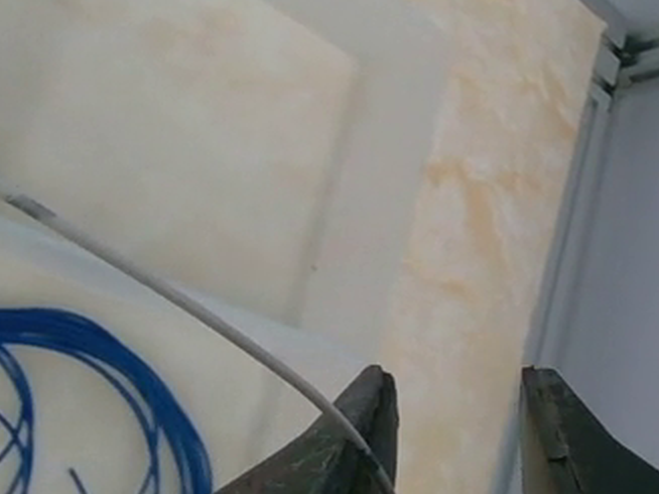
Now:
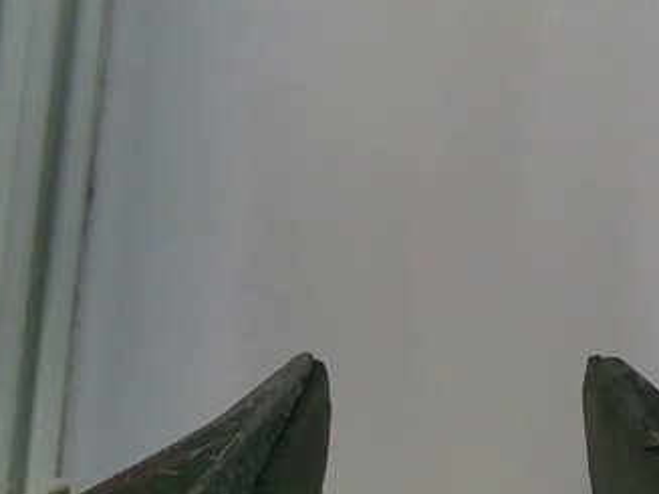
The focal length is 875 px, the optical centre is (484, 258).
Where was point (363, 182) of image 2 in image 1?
out of view
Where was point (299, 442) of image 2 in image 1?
on the gripper
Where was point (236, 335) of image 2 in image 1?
out of view
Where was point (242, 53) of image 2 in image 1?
out of view
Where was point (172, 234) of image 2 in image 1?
out of view
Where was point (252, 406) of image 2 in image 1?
on the gripper
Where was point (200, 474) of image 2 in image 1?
on the gripper
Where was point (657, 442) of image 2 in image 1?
on the gripper
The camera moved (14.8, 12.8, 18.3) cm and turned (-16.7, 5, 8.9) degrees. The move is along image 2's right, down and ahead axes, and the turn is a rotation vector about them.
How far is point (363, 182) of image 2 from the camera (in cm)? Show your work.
Same point in image 1: out of view, so can't triangulate
Depth ~ 25.4 cm
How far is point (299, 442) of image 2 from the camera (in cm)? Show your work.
Same point in image 1: it moves with the camera, so can't triangulate
Depth ~ 12.1 cm
